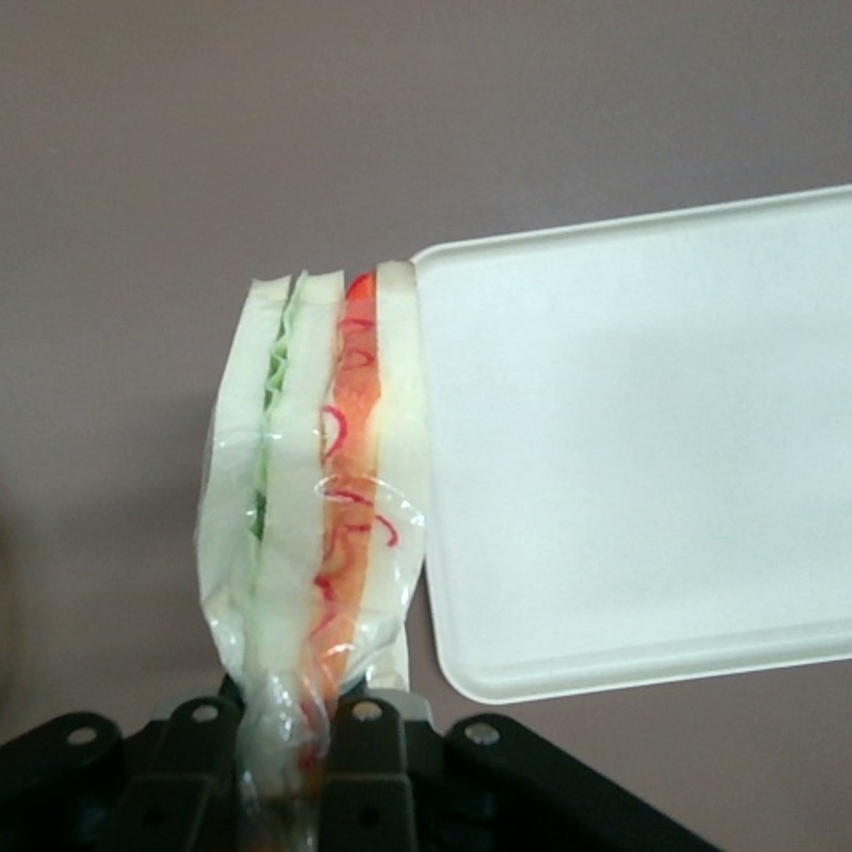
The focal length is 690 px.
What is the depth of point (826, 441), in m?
0.394
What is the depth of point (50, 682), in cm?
41.9
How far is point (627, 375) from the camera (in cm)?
39.4
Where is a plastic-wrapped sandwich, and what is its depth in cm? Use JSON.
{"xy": [315, 487], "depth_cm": 13.3}
